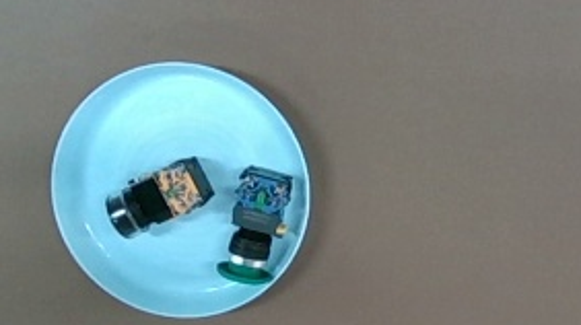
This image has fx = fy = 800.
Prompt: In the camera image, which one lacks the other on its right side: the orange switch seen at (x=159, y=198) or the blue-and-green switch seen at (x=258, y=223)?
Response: the blue-and-green switch

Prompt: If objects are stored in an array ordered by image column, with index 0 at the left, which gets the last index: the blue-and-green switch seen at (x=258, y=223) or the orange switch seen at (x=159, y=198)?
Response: the blue-and-green switch

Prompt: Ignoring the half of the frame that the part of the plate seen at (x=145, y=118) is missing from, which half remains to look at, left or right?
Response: left

